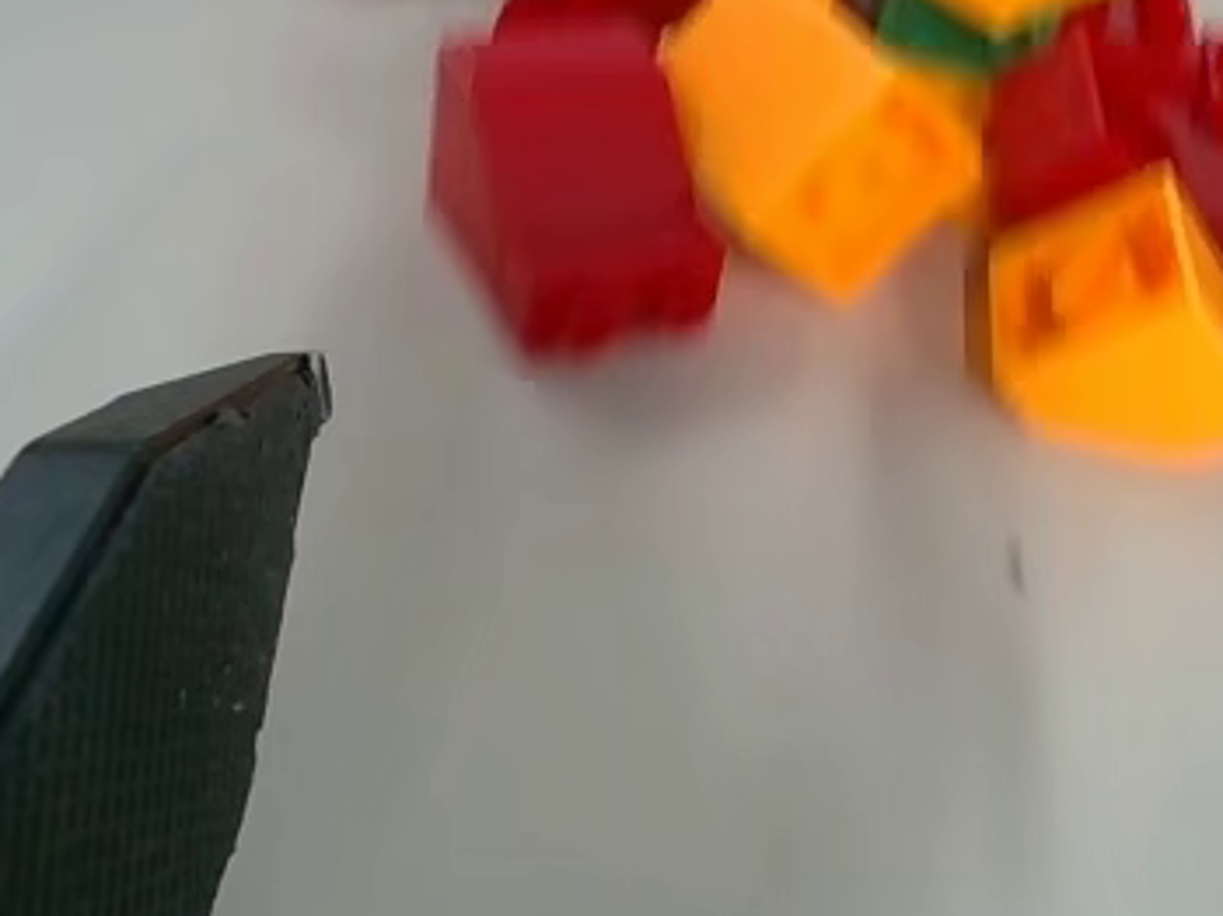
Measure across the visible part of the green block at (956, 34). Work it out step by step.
Actual size ≈ 2.6 cm
Endpoints: (877, 17), (1034, 51)
Apparent size = √((1034 - 877)² + (51 - 17)²) = 161 px
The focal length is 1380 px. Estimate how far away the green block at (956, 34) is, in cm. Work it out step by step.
Distance from the camera = focal length × actual size / apparent size = 1380 × 2.6 / 161 = 22.3 cm
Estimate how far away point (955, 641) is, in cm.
16.7
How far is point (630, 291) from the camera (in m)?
0.182
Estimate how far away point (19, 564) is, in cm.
6.7
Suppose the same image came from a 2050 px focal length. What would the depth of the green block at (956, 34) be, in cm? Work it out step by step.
Distance from the camera = focal length × actual size / apparent size = 2050 × 2.6 / 161 = 33.1 cm
